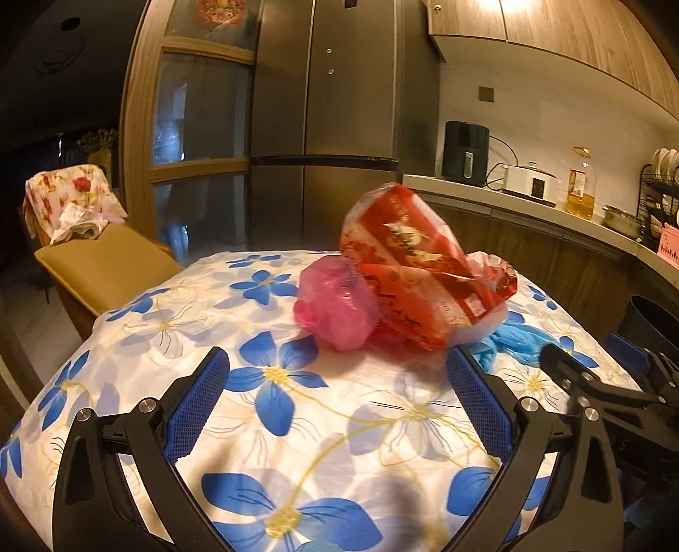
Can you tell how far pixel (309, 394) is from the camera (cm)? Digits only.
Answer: 18.8
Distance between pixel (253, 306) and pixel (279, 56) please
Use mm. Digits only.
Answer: 1148
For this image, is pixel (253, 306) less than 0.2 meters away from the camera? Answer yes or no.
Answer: No.
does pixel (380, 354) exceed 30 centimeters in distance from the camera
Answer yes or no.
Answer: No.
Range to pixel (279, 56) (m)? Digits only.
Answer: 0.827
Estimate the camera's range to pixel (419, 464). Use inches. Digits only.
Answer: 5.4
